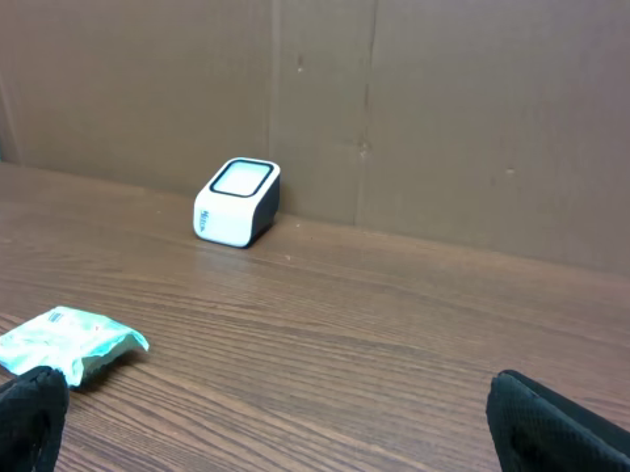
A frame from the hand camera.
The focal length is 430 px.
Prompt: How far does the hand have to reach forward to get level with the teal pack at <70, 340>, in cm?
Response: 20.4cm

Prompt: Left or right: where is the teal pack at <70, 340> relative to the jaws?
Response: left

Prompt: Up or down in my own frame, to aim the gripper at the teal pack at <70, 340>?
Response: down

